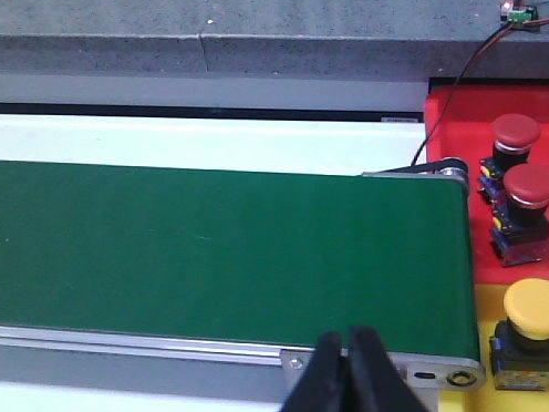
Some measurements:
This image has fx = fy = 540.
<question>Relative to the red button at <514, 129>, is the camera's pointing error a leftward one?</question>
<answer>yes</answer>
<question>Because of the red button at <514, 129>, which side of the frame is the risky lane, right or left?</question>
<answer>right</answer>
